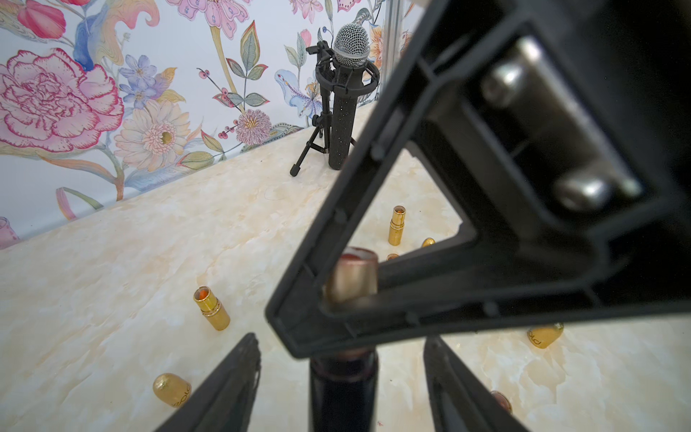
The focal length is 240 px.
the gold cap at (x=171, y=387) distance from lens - 21.3 cm
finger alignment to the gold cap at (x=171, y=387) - 15.1 cm left, then 13.9 cm down
